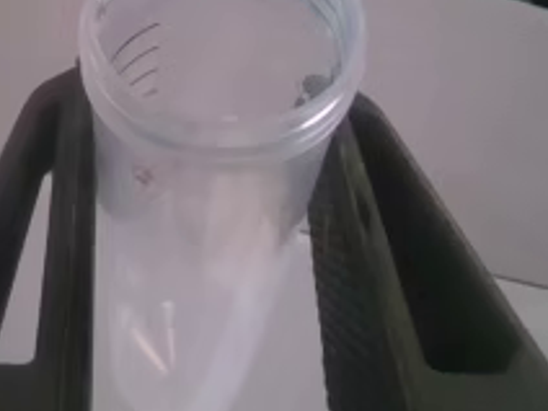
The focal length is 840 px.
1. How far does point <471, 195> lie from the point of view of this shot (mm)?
I'd say 1267 millimeters.
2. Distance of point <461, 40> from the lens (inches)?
Roughly 48.5 inches from the viewpoint.
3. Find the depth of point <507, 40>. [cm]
Close to 125.2 centimeters.
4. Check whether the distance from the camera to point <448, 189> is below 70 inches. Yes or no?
Yes.
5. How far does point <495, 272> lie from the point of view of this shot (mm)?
I'd say 1295 millimeters.
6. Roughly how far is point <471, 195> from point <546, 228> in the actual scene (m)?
My estimate is 0.130 meters.
